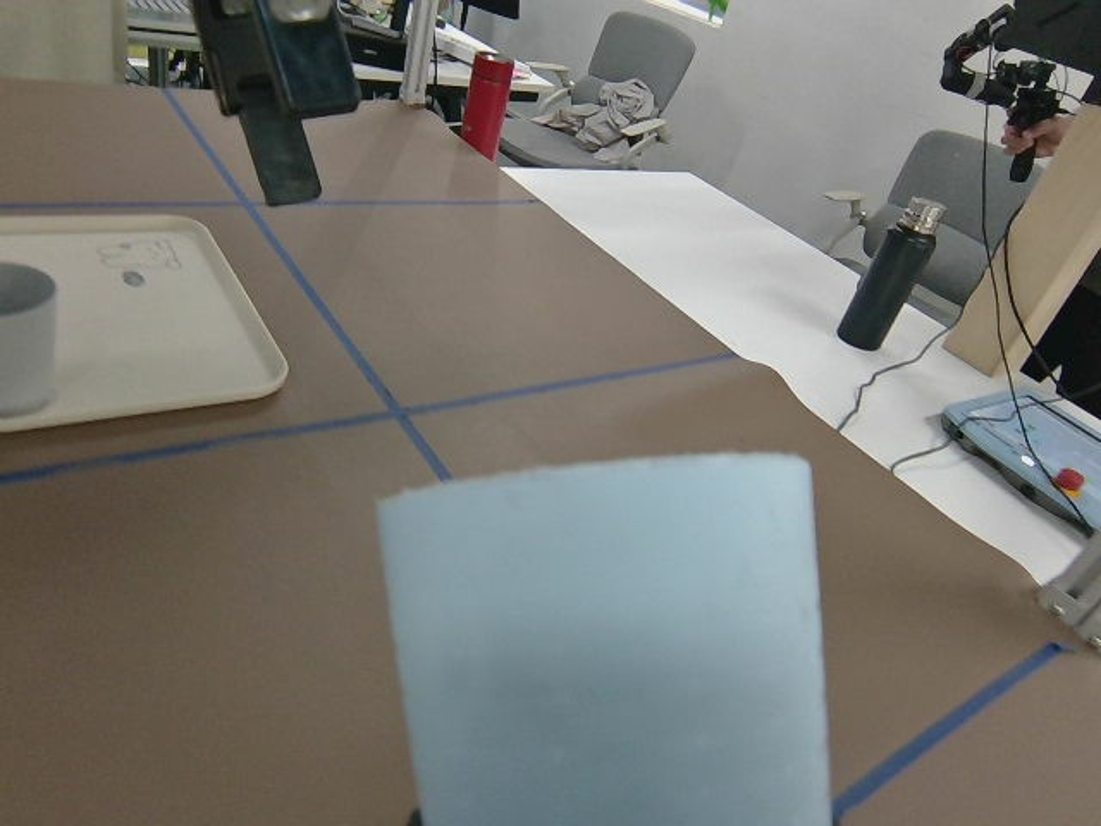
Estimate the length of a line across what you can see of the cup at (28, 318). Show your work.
Real span ≈ 9.5 cm
Edge pixels: (28, 267), (28, 412)
Span in pixels = 412 - 267 = 145 px
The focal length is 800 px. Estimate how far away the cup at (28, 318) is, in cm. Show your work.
Distance from the camera = focal length × real span / span in pixels = 800 × 9.5 / 145 = 52.4 cm
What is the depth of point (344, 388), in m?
0.643
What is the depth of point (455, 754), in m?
0.105
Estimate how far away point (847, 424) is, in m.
1.013
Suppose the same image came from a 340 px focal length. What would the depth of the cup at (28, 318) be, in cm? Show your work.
Distance from the camera = focal length × real span / span in pixels = 340 × 9.5 / 145 = 22.3 cm
